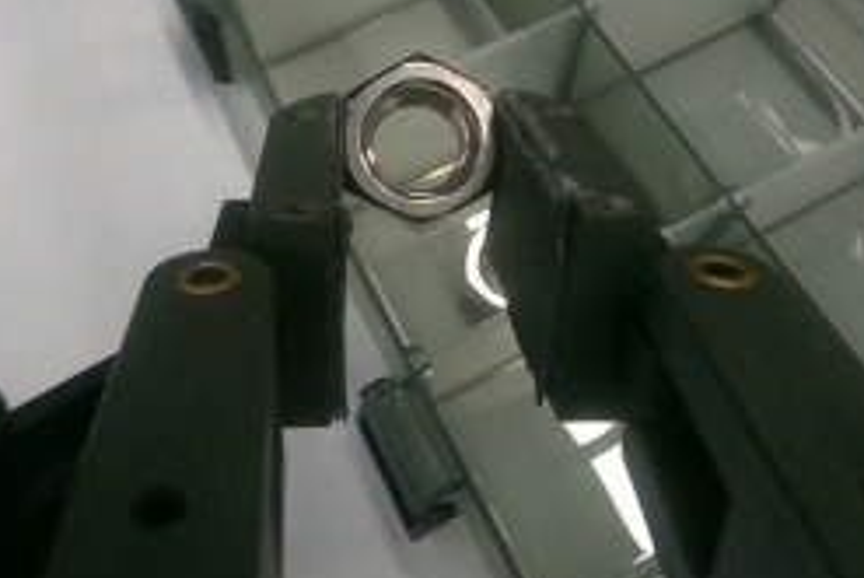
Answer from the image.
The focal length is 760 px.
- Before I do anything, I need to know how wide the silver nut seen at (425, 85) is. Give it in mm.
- About 17 millimetres.
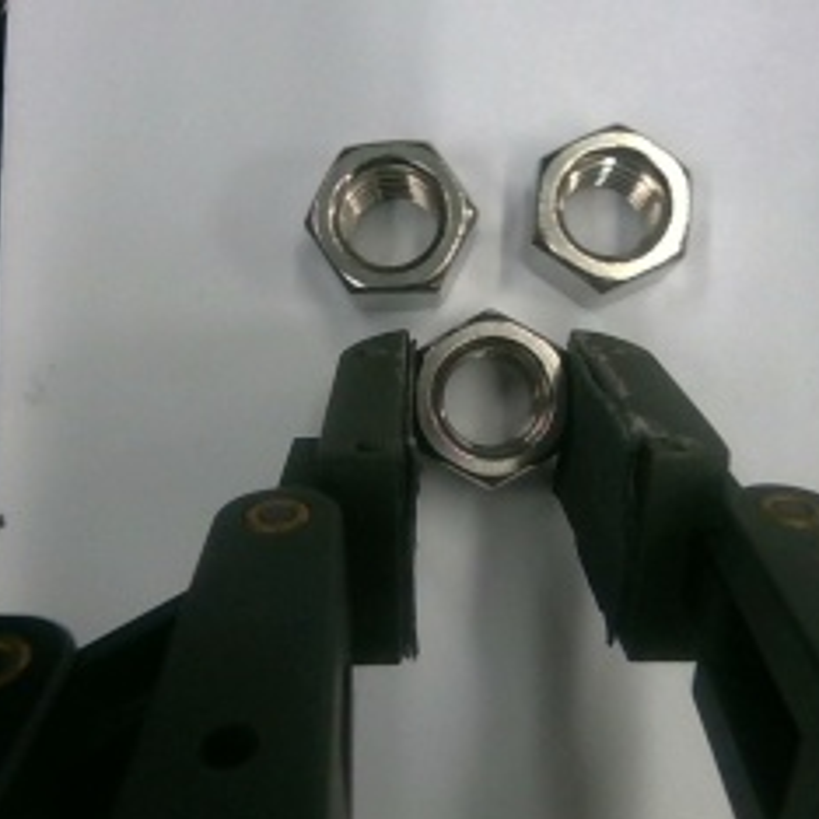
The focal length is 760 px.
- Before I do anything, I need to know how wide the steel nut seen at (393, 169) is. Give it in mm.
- About 21 millimetres.
